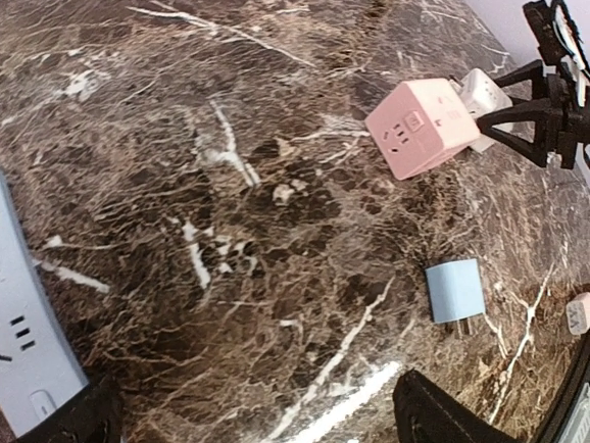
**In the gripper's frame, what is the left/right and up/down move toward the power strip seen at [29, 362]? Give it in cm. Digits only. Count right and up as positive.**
(-10.5, -2.7)

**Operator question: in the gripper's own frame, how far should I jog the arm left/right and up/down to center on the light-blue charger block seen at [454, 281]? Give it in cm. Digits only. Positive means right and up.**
(13.8, -4.6)

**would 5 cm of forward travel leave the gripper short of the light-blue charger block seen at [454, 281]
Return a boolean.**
true

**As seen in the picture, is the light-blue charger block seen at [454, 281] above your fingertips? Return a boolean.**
true

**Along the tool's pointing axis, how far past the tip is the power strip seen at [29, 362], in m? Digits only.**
0.024

